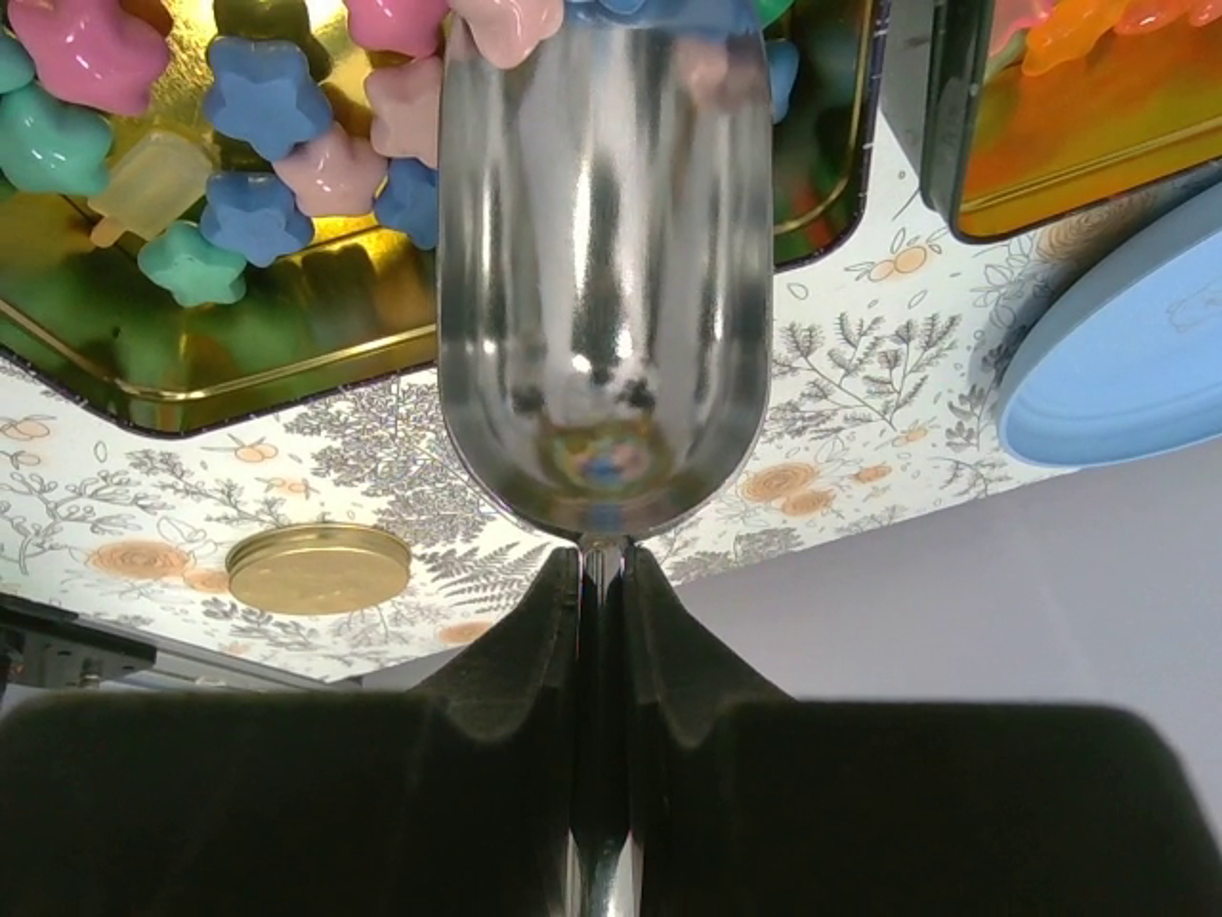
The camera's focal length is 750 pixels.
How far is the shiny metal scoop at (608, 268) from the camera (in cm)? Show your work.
True size ≈ 6.3 cm
Opposite edges: (440, 271), (770, 267)
Size in pixels = √((770 - 440)² + (271 - 267)²) = 330 px
Depth = focal length × true size / size in pixels = 750 × 6.3 / 330 = 14.3 cm
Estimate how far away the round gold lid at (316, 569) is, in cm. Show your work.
True size ≈ 8.0 cm
Opposite edges: (228, 569), (409, 569)
Size in pixels = 409 - 228 = 181 px
Depth = focal length × true size / size in pixels = 750 × 8.0 / 181 = 33.1 cm
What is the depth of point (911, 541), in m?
0.506
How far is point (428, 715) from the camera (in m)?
0.035
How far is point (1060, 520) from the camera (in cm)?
48.6
